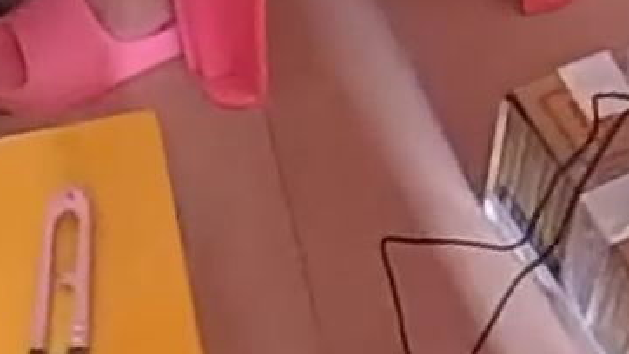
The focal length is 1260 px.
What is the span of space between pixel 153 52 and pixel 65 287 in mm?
708

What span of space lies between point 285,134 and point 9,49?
0.271 meters

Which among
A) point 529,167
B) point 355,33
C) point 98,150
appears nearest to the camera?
point 98,150

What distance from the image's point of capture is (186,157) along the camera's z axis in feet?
3.919

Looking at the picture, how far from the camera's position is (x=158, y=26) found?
1.183 m

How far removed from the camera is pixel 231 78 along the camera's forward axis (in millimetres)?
1188

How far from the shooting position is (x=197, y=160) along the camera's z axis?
3.928 feet

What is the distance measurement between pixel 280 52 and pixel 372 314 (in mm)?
263

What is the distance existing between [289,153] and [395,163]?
0.102 metres

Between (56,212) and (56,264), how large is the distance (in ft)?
0.072

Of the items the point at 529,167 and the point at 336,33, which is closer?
the point at 529,167

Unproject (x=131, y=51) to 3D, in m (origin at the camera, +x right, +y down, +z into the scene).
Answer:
(-0.173, -0.118, 1.185)

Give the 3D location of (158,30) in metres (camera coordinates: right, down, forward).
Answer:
(-0.146, -0.138, 1.186)

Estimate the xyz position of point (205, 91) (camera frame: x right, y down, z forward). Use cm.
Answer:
(-10.4, -8.2, 120.3)

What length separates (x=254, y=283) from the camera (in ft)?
3.914

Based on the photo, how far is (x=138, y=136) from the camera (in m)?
0.567

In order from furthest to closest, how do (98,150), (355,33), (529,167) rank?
(355,33) > (529,167) > (98,150)

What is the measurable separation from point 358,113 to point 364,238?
0.393 ft

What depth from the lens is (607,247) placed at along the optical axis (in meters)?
0.889

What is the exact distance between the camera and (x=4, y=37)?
1170mm

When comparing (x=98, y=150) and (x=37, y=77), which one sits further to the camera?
(x=37, y=77)

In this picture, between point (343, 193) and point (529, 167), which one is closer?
point (529, 167)

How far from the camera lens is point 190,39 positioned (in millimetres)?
1188
